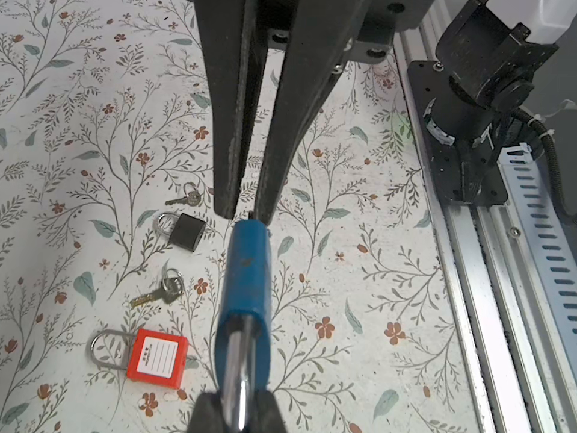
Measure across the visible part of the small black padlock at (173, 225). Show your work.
Physical size ≈ 5.4 cm
Edges: (156, 219), (201, 237)
Size in pixels = sqrt((201 - 156)^2 + (237 - 219)^2) = 48 px
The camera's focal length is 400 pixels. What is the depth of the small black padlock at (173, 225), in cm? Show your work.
Depth = focal length * physical size / size in pixels = 400 * 5.4 / 48 = 45.0 cm
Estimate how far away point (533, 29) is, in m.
0.335
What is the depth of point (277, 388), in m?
0.352
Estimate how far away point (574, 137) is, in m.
0.473
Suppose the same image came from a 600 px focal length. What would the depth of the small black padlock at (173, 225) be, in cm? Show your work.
Depth = focal length * physical size / size in pixels = 600 * 5.4 / 48 = 67.5 cm
